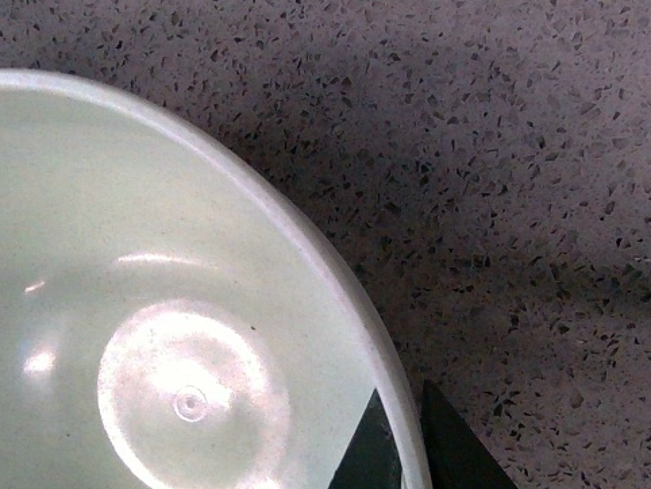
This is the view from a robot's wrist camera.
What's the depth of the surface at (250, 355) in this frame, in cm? 13.4
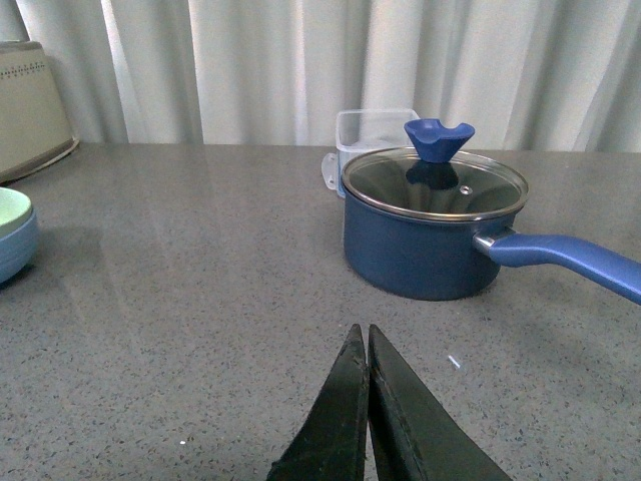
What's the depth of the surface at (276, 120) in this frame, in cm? 77.0
